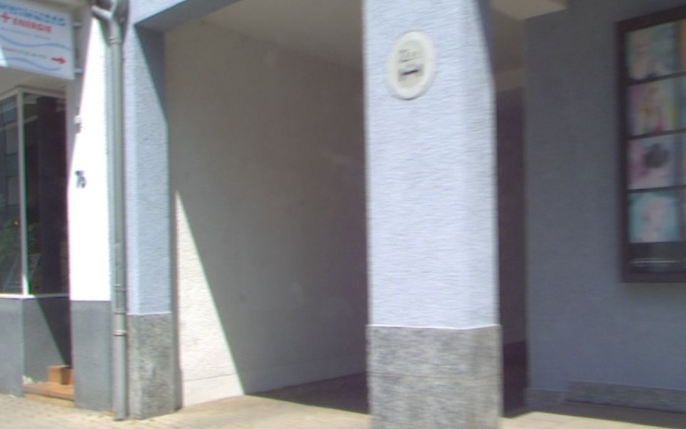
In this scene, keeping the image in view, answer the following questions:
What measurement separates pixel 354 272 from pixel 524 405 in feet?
11.2

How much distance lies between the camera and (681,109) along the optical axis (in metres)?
5.13

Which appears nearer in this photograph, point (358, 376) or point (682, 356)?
point (682, 356)

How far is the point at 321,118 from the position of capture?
9.61 metres

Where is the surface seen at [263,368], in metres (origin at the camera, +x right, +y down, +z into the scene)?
(-0.91, 1.71, 8.62)

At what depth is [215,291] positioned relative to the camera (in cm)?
814

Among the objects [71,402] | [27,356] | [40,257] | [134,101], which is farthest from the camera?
[40,257]

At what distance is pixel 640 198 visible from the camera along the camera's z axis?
17.4ft

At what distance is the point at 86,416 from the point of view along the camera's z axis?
739cm

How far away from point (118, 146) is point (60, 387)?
2.76 m

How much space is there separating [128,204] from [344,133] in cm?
342

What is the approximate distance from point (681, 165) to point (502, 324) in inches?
69.4

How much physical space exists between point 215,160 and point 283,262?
1.45 metres

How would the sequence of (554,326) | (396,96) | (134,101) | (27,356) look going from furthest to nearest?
(27,356) → (134,101) → (554,326) → (396,96)

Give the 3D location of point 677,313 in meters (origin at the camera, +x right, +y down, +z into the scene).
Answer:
(2.44, 0.69, 5.18)

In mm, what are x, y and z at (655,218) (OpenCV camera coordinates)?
(2275, 21, 5237)

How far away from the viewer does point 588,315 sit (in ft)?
18.6

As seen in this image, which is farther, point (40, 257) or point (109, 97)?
point (40, 257)

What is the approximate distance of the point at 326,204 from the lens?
9584mm

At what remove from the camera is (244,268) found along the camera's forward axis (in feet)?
27.9

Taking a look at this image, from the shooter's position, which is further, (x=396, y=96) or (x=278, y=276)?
(x=278, y=276)

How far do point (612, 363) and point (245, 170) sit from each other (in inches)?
185

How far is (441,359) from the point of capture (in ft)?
15.0
